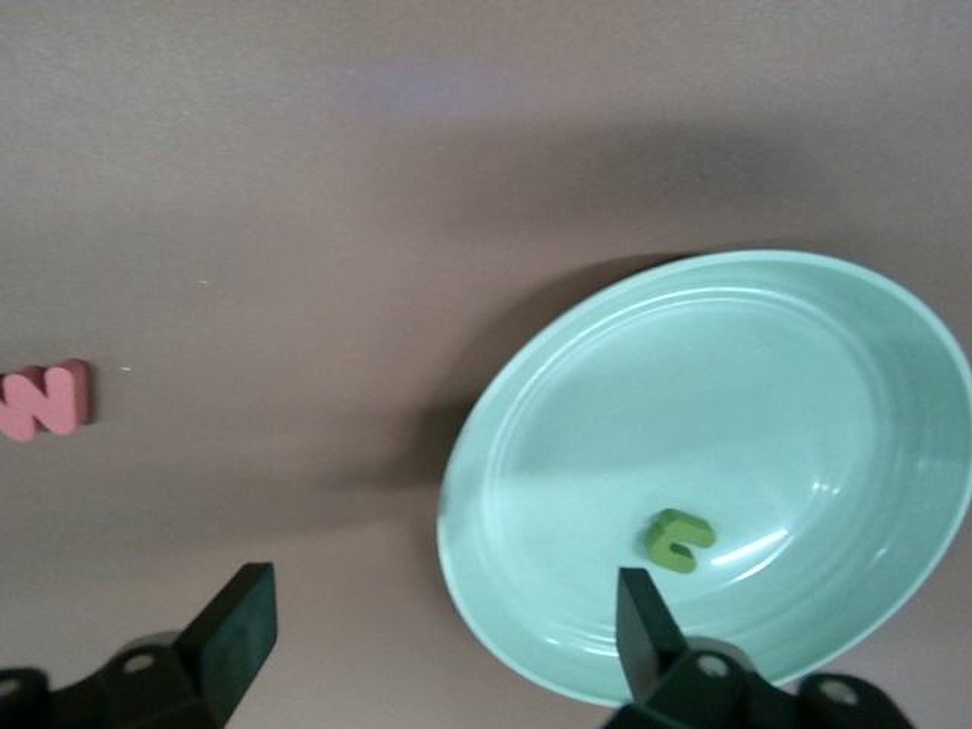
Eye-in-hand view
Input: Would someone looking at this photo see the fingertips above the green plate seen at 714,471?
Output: no
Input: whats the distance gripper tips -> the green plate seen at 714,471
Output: 12.0 centimeters
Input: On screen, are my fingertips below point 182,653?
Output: no
